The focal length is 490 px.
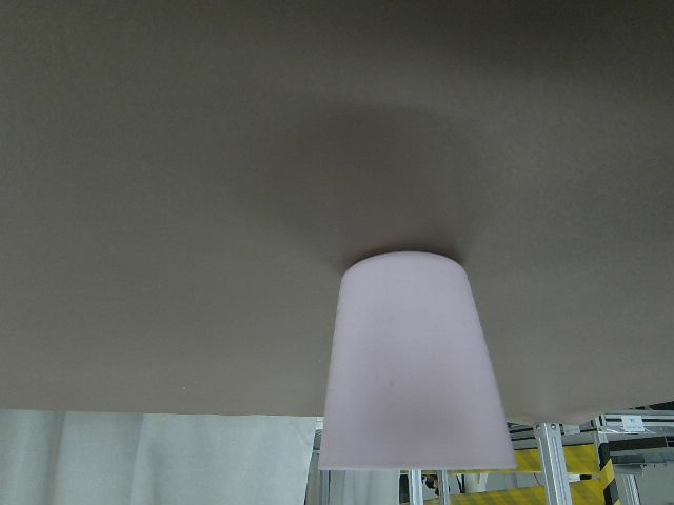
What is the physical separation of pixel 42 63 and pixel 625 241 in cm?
20.9

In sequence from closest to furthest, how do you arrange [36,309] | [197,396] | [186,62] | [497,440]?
[186,62] < [497,440] < [36,309] < [197,396]

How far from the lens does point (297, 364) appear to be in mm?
418

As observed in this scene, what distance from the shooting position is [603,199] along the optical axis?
169 millimetres

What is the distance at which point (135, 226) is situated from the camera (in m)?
0.19

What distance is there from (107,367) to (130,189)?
0.32m

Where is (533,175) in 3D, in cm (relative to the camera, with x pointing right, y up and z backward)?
(6.2, 2.5, -15.5)

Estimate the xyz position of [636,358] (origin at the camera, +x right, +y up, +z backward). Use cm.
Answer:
(24.6, -8.5, -40.2)

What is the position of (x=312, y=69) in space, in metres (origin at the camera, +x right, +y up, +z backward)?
(-0.006, 0.044, -0.115)

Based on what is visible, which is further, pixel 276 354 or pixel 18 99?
pixel 276 354

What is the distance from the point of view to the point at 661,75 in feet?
0.38

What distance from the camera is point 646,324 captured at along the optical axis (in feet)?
1.02

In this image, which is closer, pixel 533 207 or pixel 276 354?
pixel 533 207

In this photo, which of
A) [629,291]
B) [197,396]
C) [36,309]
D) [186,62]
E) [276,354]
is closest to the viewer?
[186,62]

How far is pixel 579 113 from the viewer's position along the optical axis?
129 mm

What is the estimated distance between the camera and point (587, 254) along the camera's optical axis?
211 millimetres

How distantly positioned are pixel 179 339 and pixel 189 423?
100.3cm

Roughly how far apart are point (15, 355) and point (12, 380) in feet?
0.43

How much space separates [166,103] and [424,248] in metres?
0.12

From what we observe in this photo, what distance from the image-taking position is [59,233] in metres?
0.19

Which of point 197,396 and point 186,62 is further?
point 197,396

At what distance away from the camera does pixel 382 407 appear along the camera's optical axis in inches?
6.68

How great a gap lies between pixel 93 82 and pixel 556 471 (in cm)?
91.8
